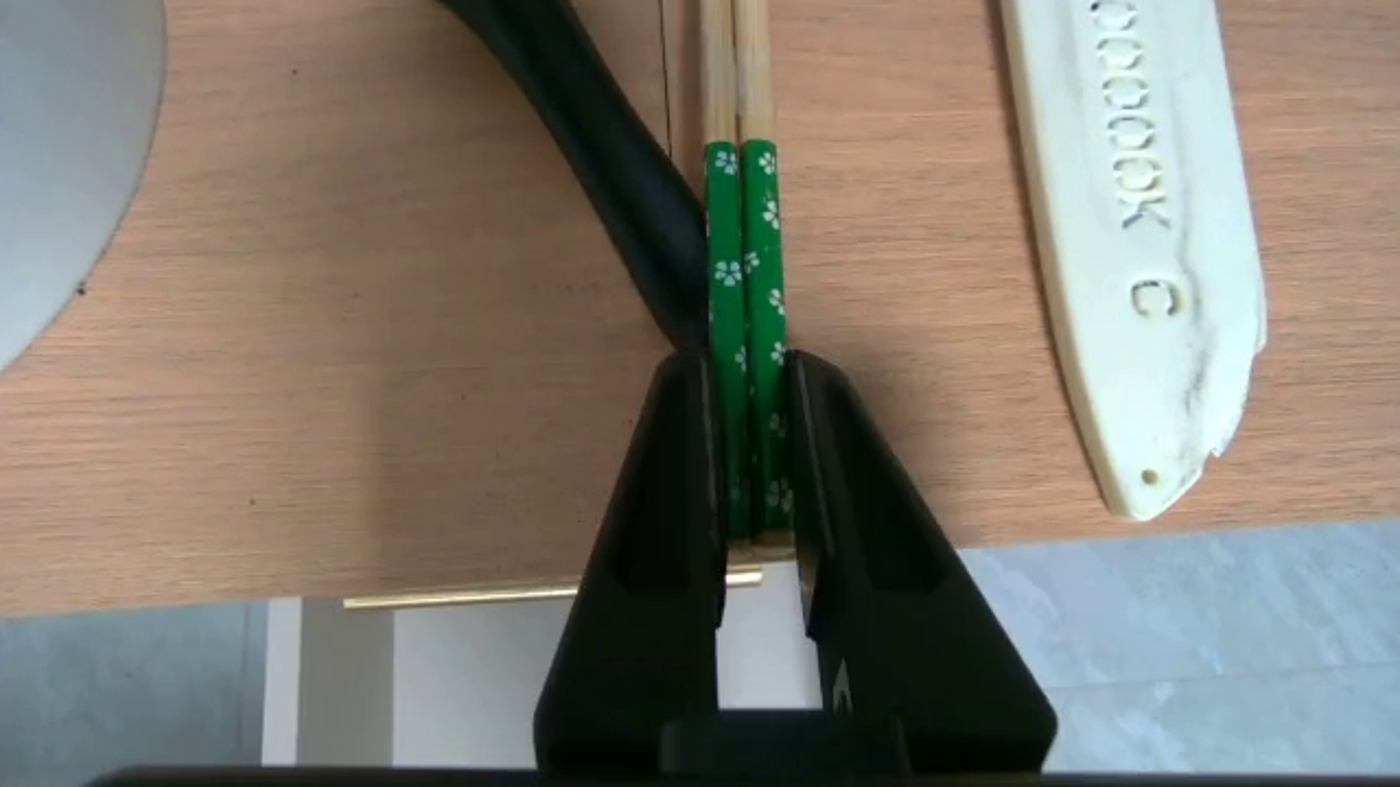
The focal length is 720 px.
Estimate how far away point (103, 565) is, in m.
0.144
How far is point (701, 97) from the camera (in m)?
0.173
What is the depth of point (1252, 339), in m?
0.155
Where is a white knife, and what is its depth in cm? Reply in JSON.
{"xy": [1149, 241], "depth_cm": 15.8}
